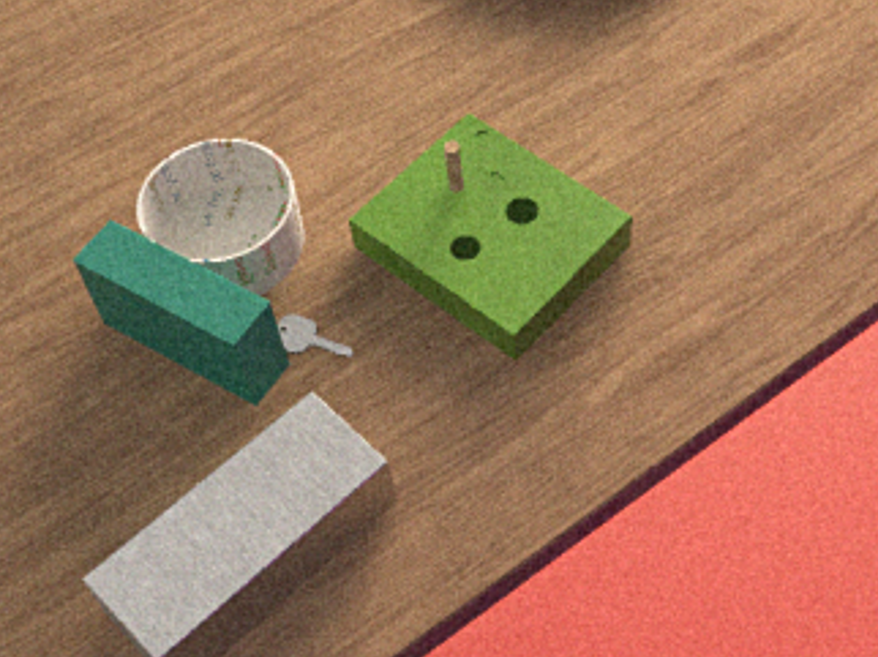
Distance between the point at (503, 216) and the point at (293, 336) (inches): 6.5
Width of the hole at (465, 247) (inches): 0.8
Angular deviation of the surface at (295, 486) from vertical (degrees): 90
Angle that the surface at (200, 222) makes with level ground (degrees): 0
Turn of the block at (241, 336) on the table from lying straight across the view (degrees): 33
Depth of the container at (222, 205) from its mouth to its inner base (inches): 1.9
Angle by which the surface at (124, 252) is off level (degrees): 0
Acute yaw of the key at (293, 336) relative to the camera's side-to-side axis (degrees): 25
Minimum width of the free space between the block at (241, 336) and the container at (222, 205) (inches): 0.3
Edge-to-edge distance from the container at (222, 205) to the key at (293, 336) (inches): 1.1
